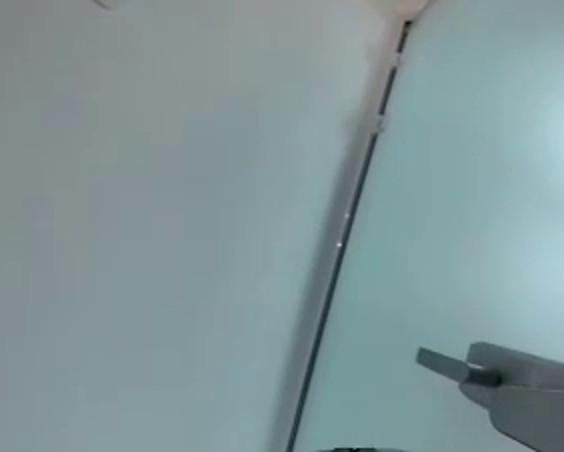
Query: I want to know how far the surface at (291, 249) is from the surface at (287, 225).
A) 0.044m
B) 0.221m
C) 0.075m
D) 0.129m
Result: C
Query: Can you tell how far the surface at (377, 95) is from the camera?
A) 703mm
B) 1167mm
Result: B
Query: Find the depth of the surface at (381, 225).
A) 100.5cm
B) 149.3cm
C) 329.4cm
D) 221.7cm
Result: A
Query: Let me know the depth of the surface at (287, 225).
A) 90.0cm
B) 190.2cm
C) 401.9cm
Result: A
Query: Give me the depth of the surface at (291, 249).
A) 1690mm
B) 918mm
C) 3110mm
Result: B
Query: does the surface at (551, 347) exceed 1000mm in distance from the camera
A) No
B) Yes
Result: A
